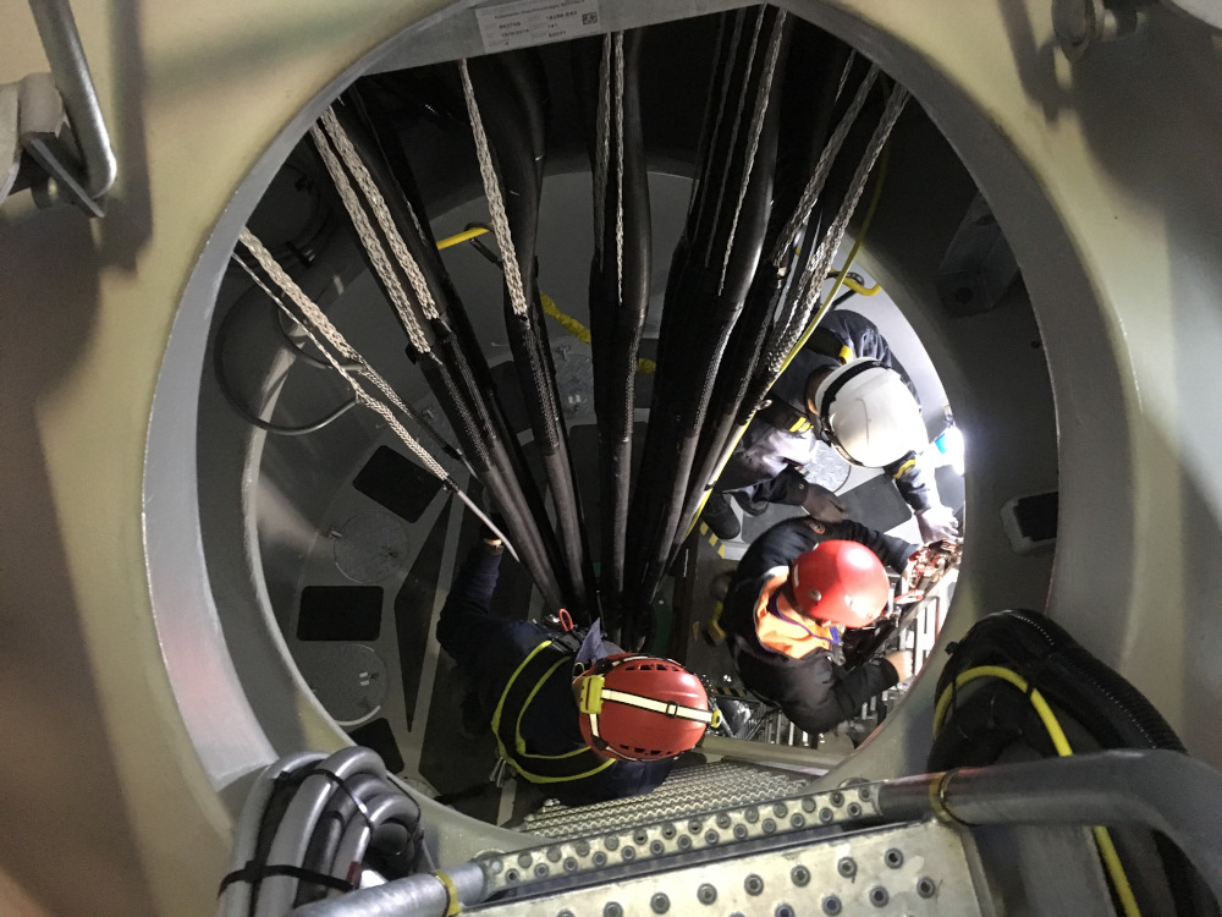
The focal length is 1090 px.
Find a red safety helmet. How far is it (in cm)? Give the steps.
Location: (642, 707)
Edges: (578, 698), (720, 718)
Size in pixels = sqrt((720 - 578)^2 + (718 - 698)^2) = 143 px
Actual size: about 27.1 cm
Depth = focal length * actual size / size in pixels = 1090 * 27.1 / 143 = 206.6 cm
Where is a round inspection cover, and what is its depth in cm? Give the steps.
Location: (345, 680)
Edges: (303, 648), (380, 708)
Size in pixels = sqrt((380 - 303)^2 + (708 - 648)^2) = 98 px
Actual size: about 26.0 cm
Depth = focal length * actual size / size in pixels = 1090 * 26.0 / 98 = 289.2 cm
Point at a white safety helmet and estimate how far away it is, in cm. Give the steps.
Location: (869, 413)
Edges: (826, 377), (919, 451)
Size in pixels = sqrt((919 - 826)^2 + (451 - 377)^2) = 119 px
Actual size: about 28.9 cm
Depth = focal length * actual size / size in pixels = 1090 * 28.9 / 119 = 264.7 cm
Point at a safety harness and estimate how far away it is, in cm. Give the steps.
Location: (518, 709)
Edges: (530, 651), (549, 783)
Size in pixels = sqrt((549 - 530)^2 + (783 - 651)^2) = 133 px
Actual size: about 29.1 cm
Depth = focal length * actual size / size in pixels = 1090 * 29.1 / 133 = 238.5 cm
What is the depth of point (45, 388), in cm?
129.3
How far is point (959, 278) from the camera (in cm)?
201.0
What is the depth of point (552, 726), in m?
2.324
